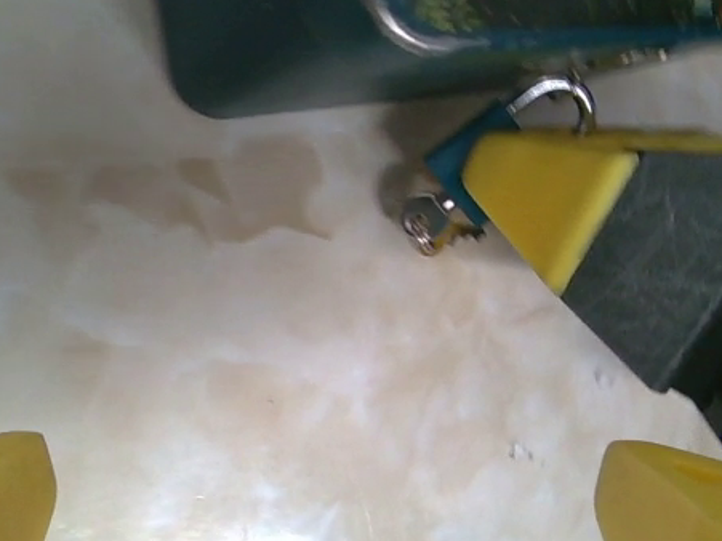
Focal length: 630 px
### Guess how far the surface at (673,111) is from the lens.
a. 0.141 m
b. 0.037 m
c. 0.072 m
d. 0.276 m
d.

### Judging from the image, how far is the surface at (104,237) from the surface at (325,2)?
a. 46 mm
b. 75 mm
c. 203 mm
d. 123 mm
b.

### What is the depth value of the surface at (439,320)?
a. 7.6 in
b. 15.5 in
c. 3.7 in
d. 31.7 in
a.

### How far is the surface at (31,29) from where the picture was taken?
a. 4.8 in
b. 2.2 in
a.

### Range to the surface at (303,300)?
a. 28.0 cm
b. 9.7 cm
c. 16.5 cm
c.

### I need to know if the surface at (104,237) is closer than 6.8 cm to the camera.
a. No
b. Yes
a.

